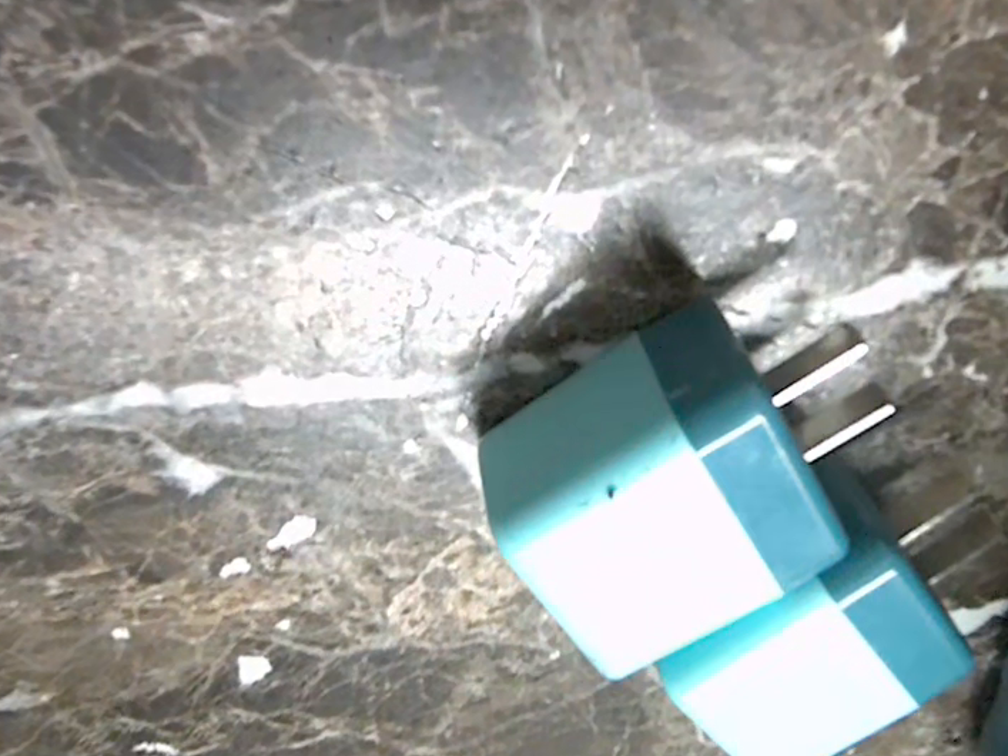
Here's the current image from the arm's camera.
<question>Range to the light blue plug near (x=663, y=518)? Report lengths in cm.</question>
<answer>13.7 centimetres</answer>
<question>How wide must the gripper open to fit around the light blue plug near (x=663, y=518)? Report lengths in cm.</question>
<answer>4.3 centimetres</answer>
